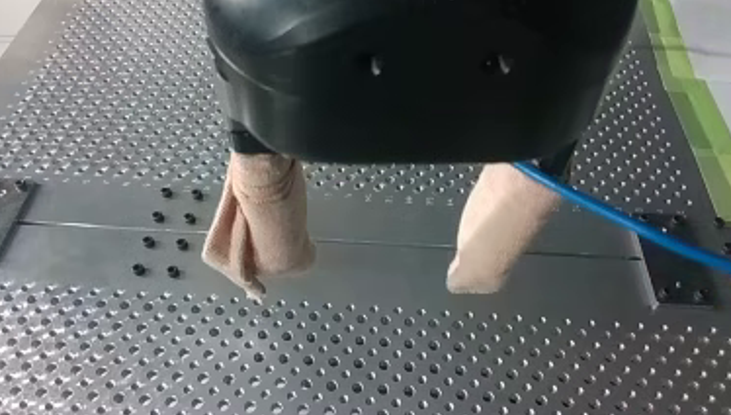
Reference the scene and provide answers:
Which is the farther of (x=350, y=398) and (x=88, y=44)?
(x=88, y=44)

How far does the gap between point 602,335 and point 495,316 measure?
0.284 feet

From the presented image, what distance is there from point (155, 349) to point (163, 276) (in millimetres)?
69

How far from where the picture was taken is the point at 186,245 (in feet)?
1.76

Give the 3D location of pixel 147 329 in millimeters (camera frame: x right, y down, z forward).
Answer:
(-178, 100, 481)

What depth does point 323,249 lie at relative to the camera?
0.54 m

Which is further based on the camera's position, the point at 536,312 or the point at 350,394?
the point at 536,312

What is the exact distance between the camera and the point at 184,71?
697mm

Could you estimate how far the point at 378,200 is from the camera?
0.58 m

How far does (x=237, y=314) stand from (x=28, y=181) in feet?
0.87

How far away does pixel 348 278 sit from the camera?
518 millimetres

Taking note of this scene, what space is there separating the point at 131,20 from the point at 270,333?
1.622 feet

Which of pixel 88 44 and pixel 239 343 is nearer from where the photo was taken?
pixel 239 343

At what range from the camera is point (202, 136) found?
62.8cm

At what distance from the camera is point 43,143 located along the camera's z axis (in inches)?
24.25

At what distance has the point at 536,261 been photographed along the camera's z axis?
21.10 inches

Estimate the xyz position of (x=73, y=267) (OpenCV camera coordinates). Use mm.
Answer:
(-257, 53, 519)

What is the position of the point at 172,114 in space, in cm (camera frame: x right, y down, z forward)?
(-21.1, -10.2, 64.9)

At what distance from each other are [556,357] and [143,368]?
1.067 feet

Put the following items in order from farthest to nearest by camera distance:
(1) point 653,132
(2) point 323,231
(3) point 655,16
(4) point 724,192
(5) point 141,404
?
1. (3) point 655,16
2. (1) point 653,132
3. (4) point 724,192
4. (2) point 323,231
5. (5) point 141,404

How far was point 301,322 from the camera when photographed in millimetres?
490

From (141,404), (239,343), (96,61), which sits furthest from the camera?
(96,61)

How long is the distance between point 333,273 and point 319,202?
8.3cm
